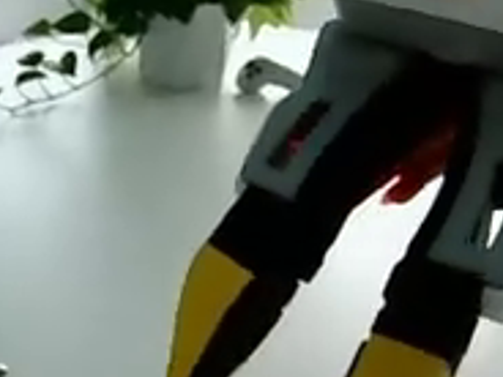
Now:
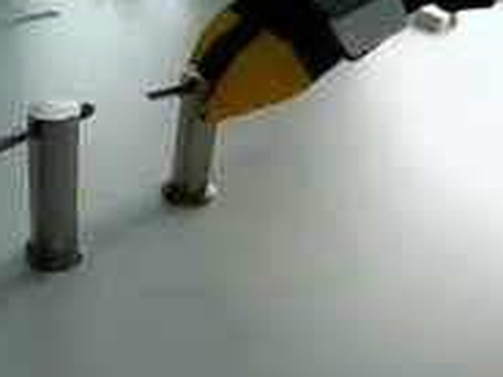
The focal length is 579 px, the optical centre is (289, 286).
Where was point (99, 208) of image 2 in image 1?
out of view
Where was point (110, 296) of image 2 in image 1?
out of view
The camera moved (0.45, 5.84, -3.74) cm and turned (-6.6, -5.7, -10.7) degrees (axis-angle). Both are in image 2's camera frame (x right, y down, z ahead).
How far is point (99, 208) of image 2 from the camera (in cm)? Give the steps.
Match in image 1: out of view, so can't triangulate
Estimated depth: about 26.1 cm
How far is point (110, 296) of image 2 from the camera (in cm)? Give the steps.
Match in image 1: out of view, so can't triangulate
Estimated depth: about 21.8 cm
